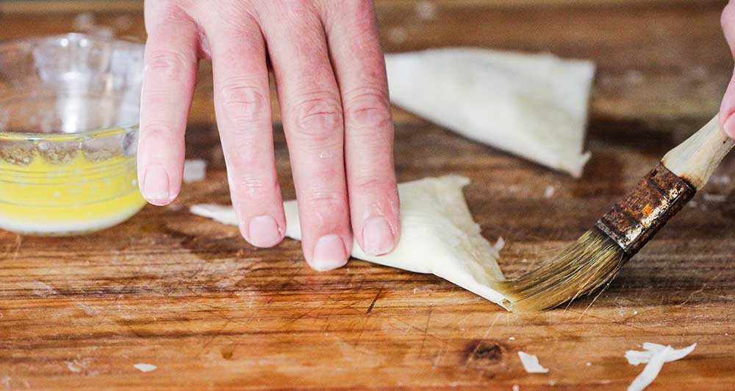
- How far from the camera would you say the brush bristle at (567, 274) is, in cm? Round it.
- Approx. 45cm.
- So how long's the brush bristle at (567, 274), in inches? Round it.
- Approx. 2in.
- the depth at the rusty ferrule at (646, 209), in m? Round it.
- Approx. 0.44m.
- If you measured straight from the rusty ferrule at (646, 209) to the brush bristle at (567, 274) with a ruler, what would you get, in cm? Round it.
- Approx. 4cm.
